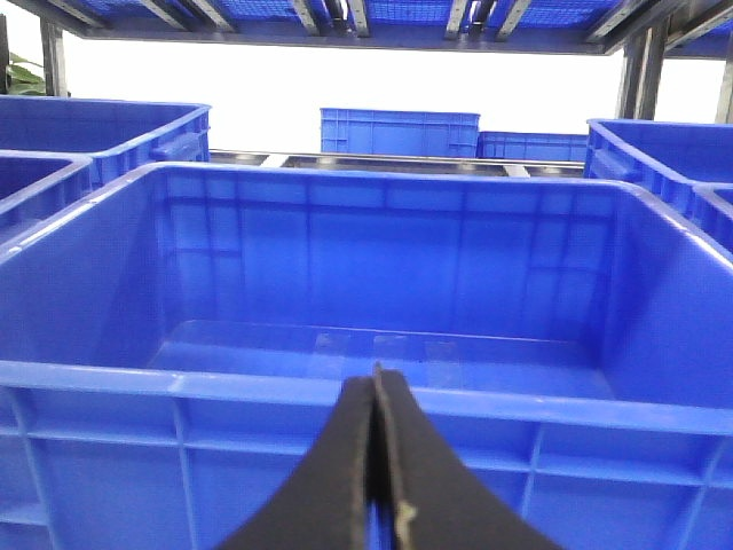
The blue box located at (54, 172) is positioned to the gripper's left.
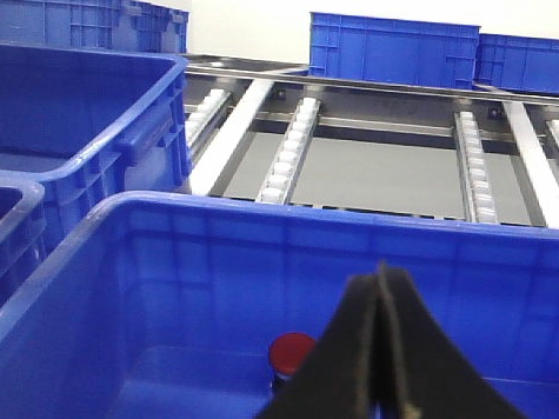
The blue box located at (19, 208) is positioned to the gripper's left.
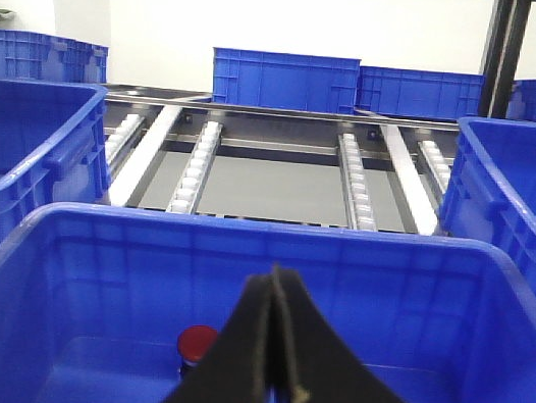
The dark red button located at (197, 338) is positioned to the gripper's left.
